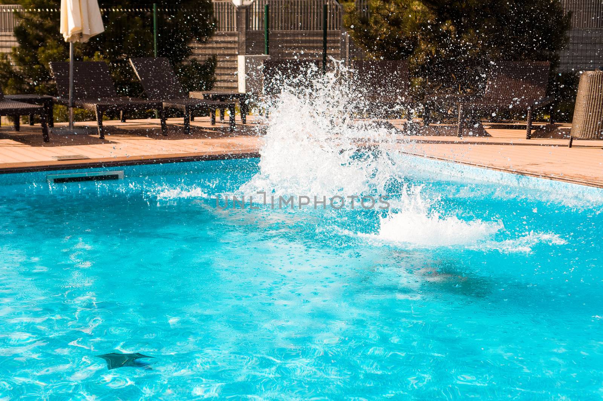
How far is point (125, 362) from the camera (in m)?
3.08
